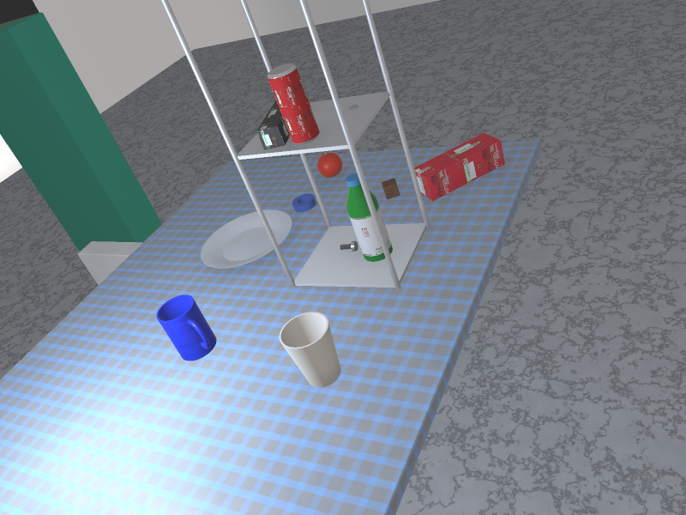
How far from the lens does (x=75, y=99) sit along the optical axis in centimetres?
254.9

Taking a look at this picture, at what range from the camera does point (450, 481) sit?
5.412ft

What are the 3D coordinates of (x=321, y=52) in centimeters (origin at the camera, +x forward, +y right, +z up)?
(95.3, -3.4, 31.7)

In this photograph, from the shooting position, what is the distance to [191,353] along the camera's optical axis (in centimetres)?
122.5

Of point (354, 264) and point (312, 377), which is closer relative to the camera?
point (312, 377)

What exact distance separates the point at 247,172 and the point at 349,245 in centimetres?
67.9

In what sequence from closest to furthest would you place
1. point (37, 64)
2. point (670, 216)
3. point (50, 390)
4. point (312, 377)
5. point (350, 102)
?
1. point (312, 377)
2. point (350, 102)
3. point (50, 390)
4. point (670, 216)
5. point (37, 64)

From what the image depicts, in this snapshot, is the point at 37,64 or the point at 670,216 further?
the point at 37,64

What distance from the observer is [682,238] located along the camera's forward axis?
212.2cm

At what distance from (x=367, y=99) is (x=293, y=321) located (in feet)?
1.500

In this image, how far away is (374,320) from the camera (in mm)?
1165

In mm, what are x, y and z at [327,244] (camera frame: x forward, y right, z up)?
(1419, -35, 31)

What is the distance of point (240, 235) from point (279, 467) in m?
0.759

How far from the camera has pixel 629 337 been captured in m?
1.850

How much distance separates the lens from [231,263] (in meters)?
1.473

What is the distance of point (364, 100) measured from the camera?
119.1 cm

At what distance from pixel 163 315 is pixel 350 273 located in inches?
15.38
